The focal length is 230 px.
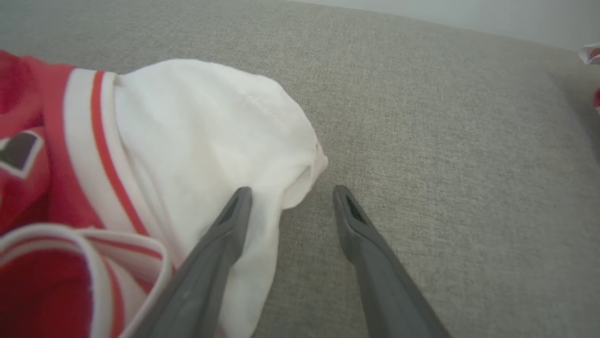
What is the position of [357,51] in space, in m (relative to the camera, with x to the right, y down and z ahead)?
(0.043, -0.104, 0.177)

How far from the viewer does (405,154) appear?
11.9cm

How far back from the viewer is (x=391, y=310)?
62 mm

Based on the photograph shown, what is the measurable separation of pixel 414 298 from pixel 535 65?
24.5cm

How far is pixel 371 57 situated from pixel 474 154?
0.340 feet

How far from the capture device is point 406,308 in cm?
6.1

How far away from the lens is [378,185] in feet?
0.36

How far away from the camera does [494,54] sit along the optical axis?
0.19 metres

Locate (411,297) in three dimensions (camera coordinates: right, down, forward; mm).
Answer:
(30, 31, 62)

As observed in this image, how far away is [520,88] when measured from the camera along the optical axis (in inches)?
6.50

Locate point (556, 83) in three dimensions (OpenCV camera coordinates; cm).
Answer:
(20.7, -8.3, 17.5)

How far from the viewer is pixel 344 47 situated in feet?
0.58

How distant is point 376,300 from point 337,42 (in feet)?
0.61

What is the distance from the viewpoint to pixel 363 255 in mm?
79

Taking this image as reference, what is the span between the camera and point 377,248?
0.08m

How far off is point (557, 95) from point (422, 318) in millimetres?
228
